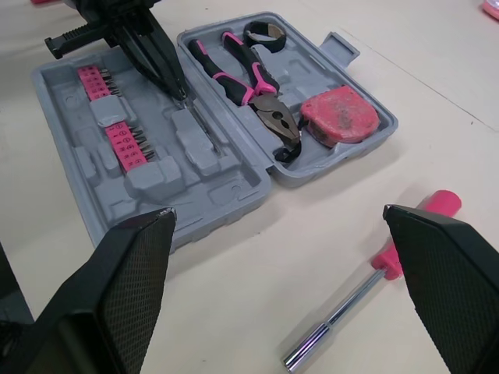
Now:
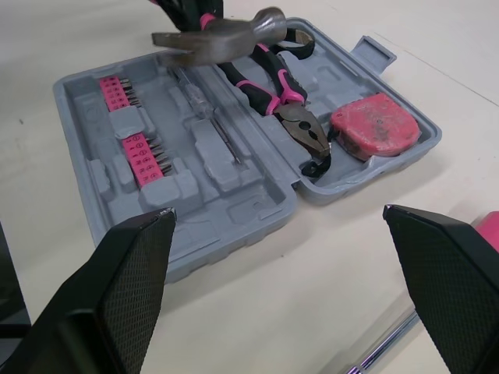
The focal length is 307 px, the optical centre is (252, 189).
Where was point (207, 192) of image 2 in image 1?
[188, 177]
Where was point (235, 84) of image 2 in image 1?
[211, 76]
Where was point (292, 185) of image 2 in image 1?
[267, 169]
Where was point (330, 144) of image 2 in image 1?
[300, 132]
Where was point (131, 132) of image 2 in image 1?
[114, 120]
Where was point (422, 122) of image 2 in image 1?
[381, 112]
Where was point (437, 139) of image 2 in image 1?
[394, 127]
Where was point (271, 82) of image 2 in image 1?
[246, 75]
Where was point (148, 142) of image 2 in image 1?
[131, 130]
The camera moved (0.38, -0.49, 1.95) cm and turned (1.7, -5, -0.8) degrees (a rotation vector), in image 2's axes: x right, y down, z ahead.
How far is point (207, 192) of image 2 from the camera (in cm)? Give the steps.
Match in image 1: (188, 177)
Lens distortion: small
Corrected for the turn = (188, 177) rotated by (-1.7, 5, 0.8) degrees = (216, 186)
Shift in x = 216 - 207 = 9 px, too small to triangulate
Depth by eye ≈ 20.5 cm
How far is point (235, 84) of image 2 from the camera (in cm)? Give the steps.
Match in image 1: (211, 76)
Lens distortion: small
Corrected for the turn = (211, 76) rotated by (-1.7, 5, 0.8) degrees = (240, 87)
Shift in x = 240 - 235 = 5 px, too small to triangulate
Depth by eye ≈ 26.4 cm
